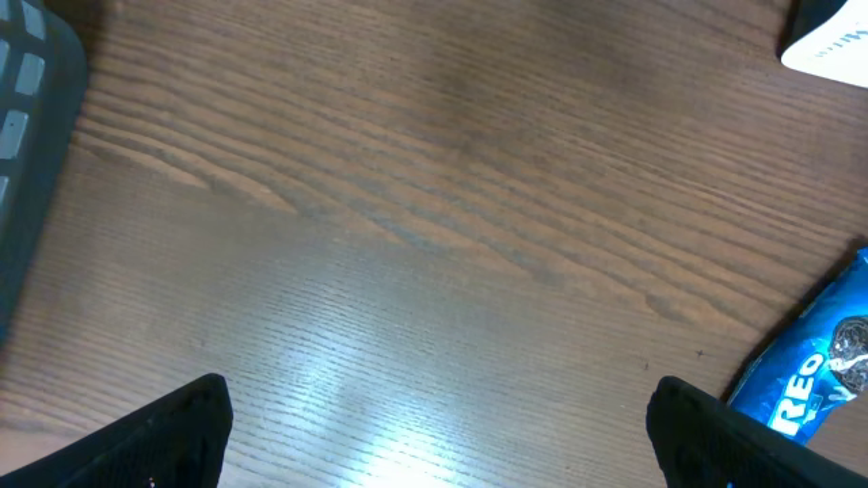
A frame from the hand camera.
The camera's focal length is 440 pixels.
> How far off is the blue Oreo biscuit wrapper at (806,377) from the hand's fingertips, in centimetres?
From the fingertips, the distance to the blue Oreo biscuit wrapper at (806,377) comes to 30.3 cm.
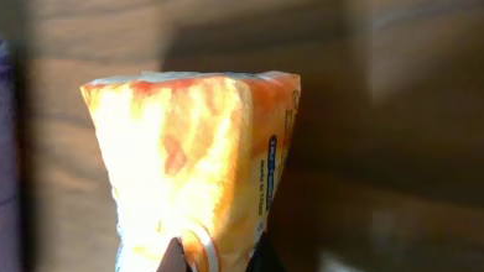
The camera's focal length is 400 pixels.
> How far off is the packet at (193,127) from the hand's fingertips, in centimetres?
From the fingertips, the distance to the packet at (193,127) comes to 4.0 cm.
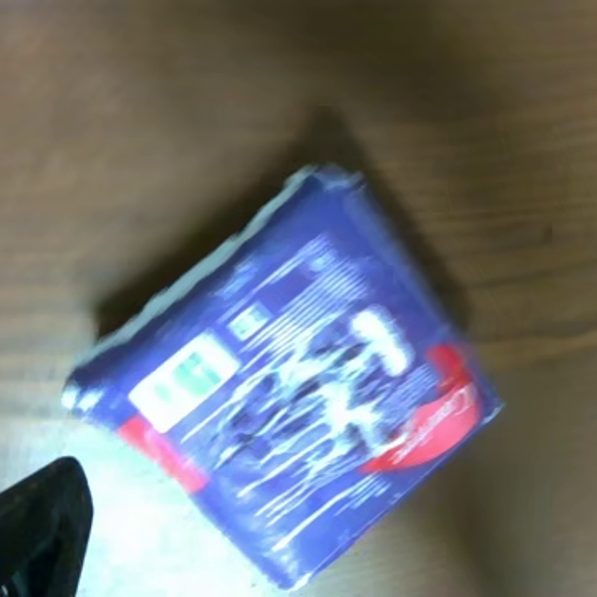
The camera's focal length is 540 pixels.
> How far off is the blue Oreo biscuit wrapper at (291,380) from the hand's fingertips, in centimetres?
From the fingertips, the distance to the blue Oreo biscuit wrapper at (291,380) comes to 10.4 cm.
